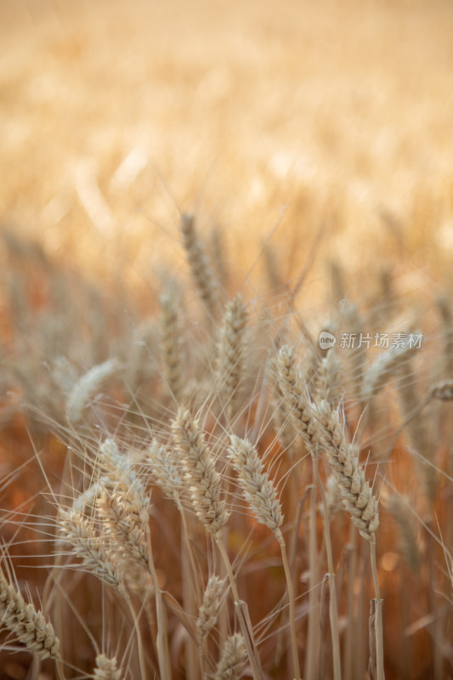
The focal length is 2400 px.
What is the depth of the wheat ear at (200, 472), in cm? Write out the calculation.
Edge pixels: (179, 407), (218, 533)
Physical size: about 8.1 cm
Apparent size = sqrt((218 - 179)^2 + (533 - 407)^2) = 132 px
Depth = focal length * physical size / apparent size = 2400 * 8.1 / 132 = 147.3 cm
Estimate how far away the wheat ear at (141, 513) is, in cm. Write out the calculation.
Edge pixels: (105, 439), (170, 679)
Physical size: about 15.5 cm
Apparent size = sqrt((170 - 105)^2 + (679 - 439)^2) = 249 px
Depth = focal length * physical size / apparent size = 2400 * 15.5 / 249 = 149.4 cm
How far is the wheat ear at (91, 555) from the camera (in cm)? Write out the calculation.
Edge pixels: (59, 509), (124, 589)
Physical size: about 6.4 cm
Apparent size = sqrt((124 - 59)^2 + (589 - 509)^2) = 103 px
Depth = focal length * physical size / apparent size = 2400 * 6.4 / 103 = 149.1 cm
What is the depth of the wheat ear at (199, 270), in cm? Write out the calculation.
Edge pixels: (182, 214), (213, 312)
Physical size: about 7.3 cm
Apparent size = sqrt((213 - 182)^2 + (312 - 214)^2) = 103 px
Depth = focal length * physical size / apparent size = 2400 * 7.3 / 103 = 170.1 cm
